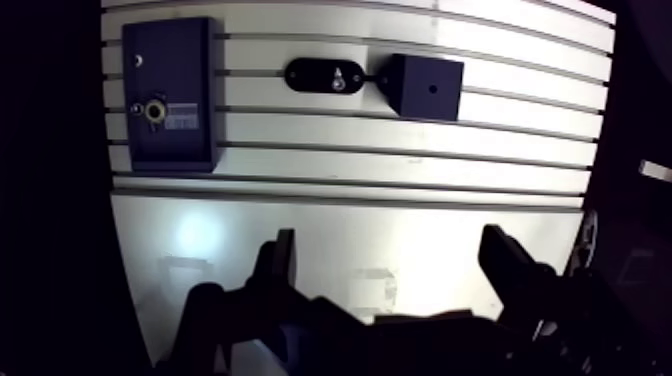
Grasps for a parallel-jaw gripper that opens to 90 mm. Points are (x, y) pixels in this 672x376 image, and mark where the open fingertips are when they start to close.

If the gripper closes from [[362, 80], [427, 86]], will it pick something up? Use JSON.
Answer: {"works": false, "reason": "finger_hits_object"}

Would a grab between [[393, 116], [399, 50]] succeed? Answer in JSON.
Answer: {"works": true}

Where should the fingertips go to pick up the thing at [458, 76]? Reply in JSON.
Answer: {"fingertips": [[415, 120], [421, 50]]}

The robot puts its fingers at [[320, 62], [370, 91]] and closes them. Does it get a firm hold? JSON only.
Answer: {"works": false, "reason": "finger_hits_object"}

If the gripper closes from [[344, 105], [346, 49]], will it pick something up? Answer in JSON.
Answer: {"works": true}

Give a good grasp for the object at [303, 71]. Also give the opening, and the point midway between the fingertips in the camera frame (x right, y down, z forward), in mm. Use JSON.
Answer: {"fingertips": [[322, 101], [328, 50]], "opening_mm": 69, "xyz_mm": [5, -151, 487]}

